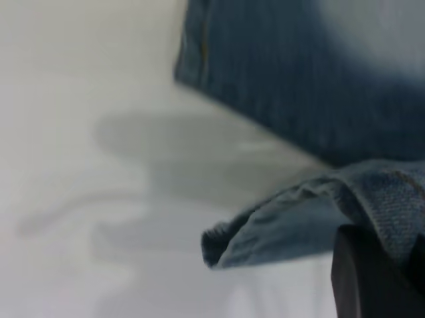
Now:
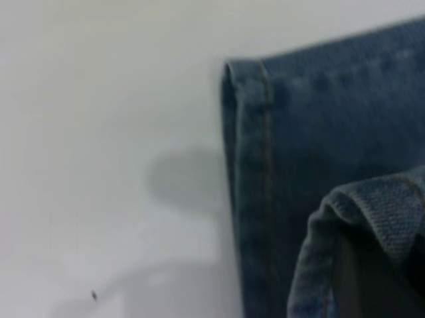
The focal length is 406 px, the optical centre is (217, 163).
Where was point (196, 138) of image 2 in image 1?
out of view
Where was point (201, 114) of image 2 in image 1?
out of view
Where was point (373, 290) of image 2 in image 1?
on the gripper
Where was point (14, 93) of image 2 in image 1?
out of view
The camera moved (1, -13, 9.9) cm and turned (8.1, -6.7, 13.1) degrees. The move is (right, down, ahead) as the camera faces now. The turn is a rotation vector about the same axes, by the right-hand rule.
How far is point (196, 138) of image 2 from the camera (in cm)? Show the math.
Same point in image 1: out of view, so can't triangulate
Depth ~ 19.2 cm
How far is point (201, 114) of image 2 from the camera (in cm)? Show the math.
Same point in image 1: out of view, so can't triangulate
Depth ~ 19.3 cm
